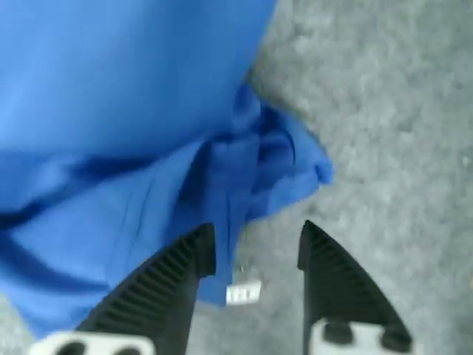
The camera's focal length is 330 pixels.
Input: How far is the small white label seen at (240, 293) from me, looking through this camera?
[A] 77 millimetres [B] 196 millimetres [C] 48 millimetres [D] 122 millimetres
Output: B
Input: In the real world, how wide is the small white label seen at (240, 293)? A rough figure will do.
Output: 13 millimetres
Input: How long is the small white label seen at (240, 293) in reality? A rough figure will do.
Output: 20 millimetres
